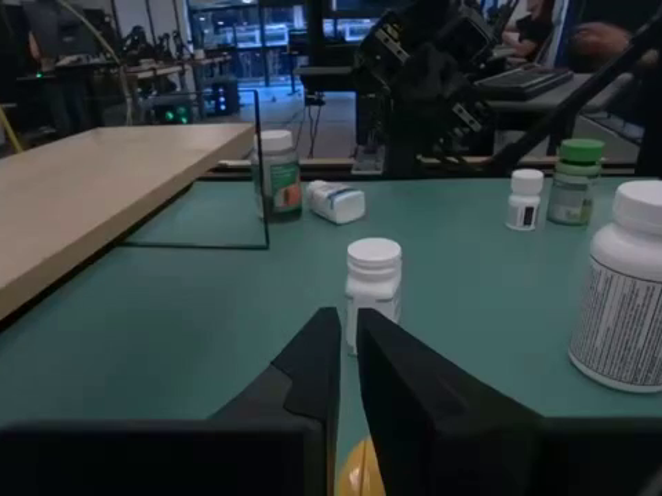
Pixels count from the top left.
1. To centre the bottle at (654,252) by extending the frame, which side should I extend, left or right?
right
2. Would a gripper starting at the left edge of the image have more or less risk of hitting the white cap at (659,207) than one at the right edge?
less
